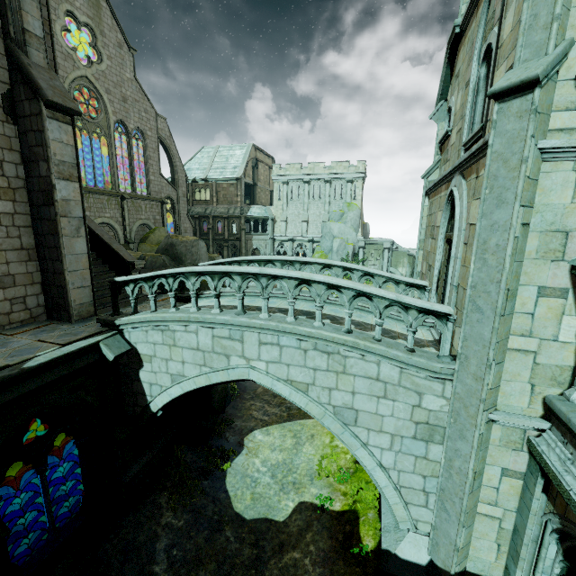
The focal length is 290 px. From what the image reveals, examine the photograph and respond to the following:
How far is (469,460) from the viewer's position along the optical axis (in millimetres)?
5438

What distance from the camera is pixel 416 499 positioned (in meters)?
6.63

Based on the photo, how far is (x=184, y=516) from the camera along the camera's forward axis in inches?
352

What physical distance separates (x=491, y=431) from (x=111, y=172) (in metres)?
33.9

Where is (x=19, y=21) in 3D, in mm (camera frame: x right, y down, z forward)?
(-6883, -6837, 7379)

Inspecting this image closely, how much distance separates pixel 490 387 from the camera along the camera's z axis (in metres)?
5.26

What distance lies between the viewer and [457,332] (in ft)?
20.7

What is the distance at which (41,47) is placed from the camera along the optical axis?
7.84 m

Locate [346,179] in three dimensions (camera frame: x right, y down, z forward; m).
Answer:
(8.29, -15.49, 41.12)

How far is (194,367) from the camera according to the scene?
7.80m

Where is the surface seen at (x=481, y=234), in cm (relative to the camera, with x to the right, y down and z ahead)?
(331, -92, 495)

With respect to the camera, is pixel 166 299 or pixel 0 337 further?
pixel 166 299

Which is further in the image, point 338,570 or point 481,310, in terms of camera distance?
point 338,570

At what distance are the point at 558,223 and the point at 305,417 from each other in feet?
39.1

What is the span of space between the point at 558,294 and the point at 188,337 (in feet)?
25.8

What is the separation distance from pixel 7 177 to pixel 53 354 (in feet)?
16.8

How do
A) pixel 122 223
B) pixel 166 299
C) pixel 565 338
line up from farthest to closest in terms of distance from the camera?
pixel 122 223 > pixel 166 299 > pixel 565 338

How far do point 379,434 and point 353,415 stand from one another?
70 centimetres

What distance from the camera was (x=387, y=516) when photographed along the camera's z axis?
744cm

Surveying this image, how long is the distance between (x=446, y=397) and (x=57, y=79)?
12887 millimetres

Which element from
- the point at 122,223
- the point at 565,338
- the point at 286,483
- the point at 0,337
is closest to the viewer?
the point at 565,338

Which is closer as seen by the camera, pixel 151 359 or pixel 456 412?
pixel 456 412

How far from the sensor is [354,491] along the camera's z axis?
9.52m
